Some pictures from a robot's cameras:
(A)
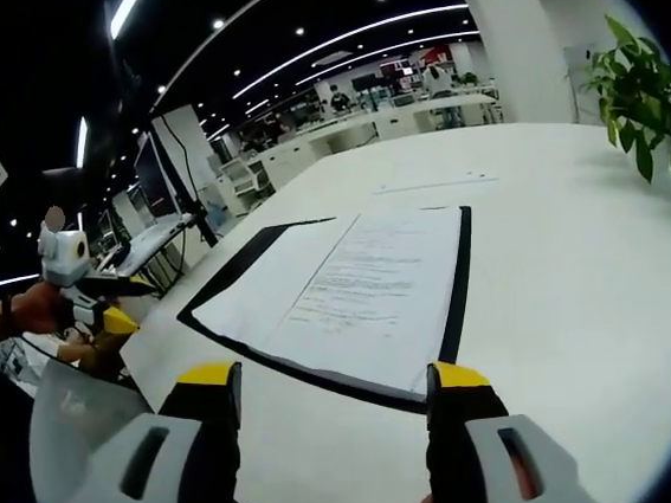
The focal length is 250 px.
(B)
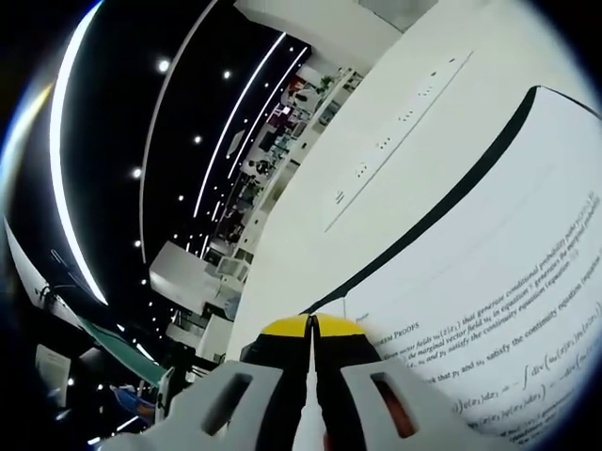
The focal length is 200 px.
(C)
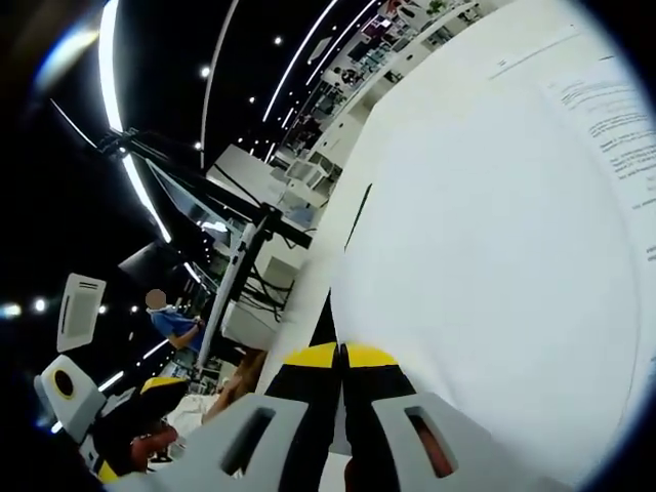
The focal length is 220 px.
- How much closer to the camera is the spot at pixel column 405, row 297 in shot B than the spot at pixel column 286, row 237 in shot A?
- 43.4cm.
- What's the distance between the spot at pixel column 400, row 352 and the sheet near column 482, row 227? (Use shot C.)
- 10.2cm.
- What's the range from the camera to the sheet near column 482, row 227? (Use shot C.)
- 12.1cm.
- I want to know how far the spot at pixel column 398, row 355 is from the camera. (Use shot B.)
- 6.7cm.
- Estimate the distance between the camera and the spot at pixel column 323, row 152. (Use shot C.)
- 257.1cm.
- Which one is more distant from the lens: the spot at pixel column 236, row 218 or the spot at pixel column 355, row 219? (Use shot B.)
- The spot at pixel column 236, row 218.
